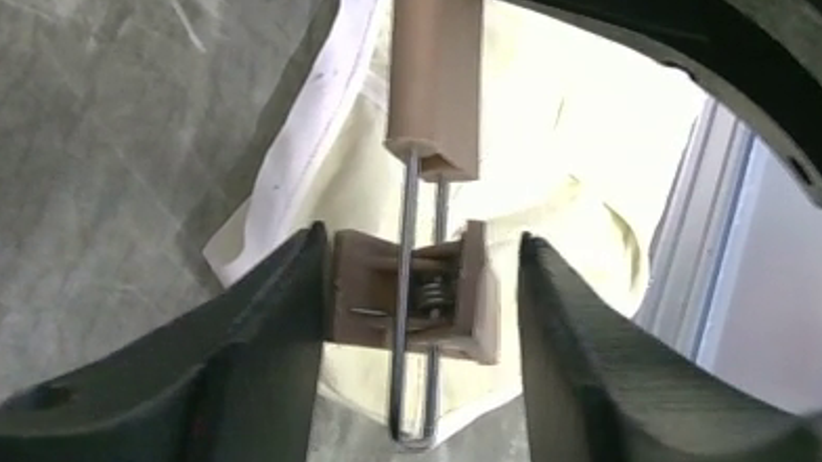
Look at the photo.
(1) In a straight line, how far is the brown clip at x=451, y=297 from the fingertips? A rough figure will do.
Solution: 11 millimetres, roughly.
